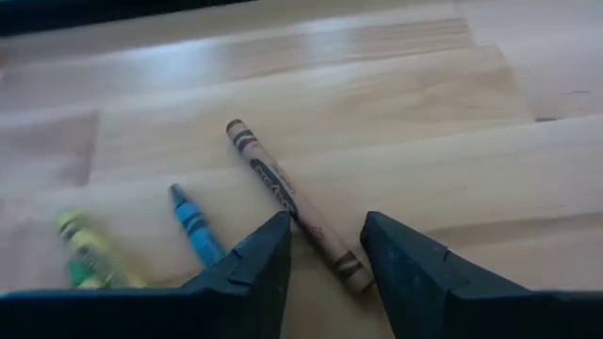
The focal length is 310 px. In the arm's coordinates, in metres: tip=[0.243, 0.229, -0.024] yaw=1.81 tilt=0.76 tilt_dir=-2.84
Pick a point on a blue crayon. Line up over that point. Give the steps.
Blue crayon: pixel (192, 219)
Going straight down, the gripper lands at: (332, 225)
Error right in the picture ≈ -0.044 m
Error up in the picture ≈ 0.000 m
Picture right, in the arm's axes = (cos(yaw), sin(yaw)) = (cos(1.81), sin(1.81)) = (-0.237, 0.972)
Picture up, in the arm's axes = (-sin(yaw), cos(yaw)) = (-0.972, -0.237)
Move = error right × picture right + error up × picture up = -0.044 × (-0.237, 0.972) + 0.000 × (-0.972, -0.237) = (0.010, -0.043) m
Target = tip + move = (0.243, 0.229) + (0.010, -0.043) = (0.253, 0.186) m
Length of the move = √(0.010² + (-0.043)²) = 0.044 m
Lined up to begin with (within 0.02 m)? 0.044 ≥ 0.02, so no
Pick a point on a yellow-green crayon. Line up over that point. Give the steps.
Yellow-green crayon: pixel (87, 254)
Going straight down, the gripper lands at: (332, 225)
Error right in the picture ≈ -0.077 m
Error up in the picture ≈ -0.012 m
Picture right, in the arm's axes = (cos(yaw), sin(yaw)) = (cos(1.81), sin(1.81)) = (-0.237, 0.972)
Picture up, in the arm's axes = (-sin(yaw), cos(yaw)) = (-0.972, -0.237)
Move = error right × picture right + error up × picture up = -0.077 × (-0.237, 0.972) + (-0.012) × (-0.972, -0.237) = (0.030, -0.072) m
Target = tip + move = (0.243, 0.229) + (0.030, -0.072) = (0.273, 0.157) m
Length of the move = √(0.030² + (-0.072)²) = 0.078 m
Lined up to begin with (within 0.02 m)? 0.078 ≥ 0.02, so no
